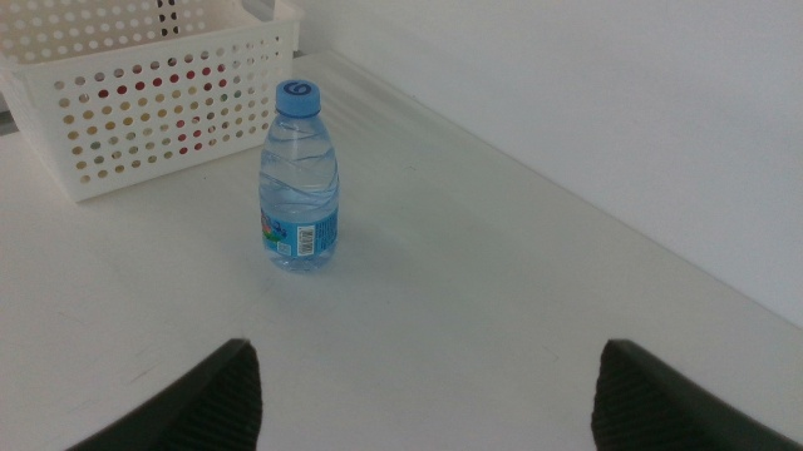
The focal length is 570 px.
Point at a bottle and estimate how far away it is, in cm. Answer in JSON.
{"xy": [299, 176], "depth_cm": 42.8}
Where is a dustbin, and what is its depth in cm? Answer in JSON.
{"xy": [149, 87], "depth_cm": 49.9}
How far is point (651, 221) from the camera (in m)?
0.59
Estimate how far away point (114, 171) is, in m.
0.53
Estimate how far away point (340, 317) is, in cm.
46.1
